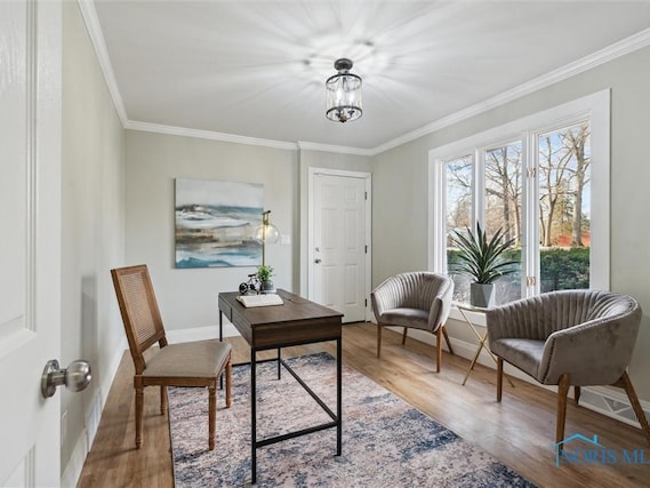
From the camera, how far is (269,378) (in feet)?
9.34

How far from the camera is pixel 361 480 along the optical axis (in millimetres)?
1691

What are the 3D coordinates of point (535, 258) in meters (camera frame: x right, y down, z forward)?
(1.79, 0.13, 2.97)

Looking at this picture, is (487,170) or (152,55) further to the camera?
(487,170)

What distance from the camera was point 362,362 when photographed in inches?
129

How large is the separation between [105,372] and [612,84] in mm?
4180

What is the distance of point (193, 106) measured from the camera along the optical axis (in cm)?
320

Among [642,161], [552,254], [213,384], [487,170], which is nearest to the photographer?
[213,384]

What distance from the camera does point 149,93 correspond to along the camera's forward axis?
2.88m

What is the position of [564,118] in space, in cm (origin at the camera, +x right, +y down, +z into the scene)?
(185, -97, 270)

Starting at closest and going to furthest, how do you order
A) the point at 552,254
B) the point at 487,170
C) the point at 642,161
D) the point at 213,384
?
the point at 213,384 → the point at 642,161 → the point at 552,254 → the point at 487,170

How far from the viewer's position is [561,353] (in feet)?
6.45

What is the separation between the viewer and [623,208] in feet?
7.78

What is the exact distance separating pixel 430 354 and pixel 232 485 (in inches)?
95.1

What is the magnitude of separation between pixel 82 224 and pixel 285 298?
1296mm

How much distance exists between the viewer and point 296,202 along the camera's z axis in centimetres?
446

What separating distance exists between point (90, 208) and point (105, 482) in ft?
4.87

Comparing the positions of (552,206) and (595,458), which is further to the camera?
(552,206)

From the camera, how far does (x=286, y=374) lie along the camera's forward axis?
2956mm

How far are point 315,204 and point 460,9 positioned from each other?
286 centimetres

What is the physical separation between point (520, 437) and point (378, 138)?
3.38 m

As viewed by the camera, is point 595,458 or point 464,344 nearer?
point 595,458

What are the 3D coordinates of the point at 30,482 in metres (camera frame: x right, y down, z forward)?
(-0.48, 0.39, 0.53)
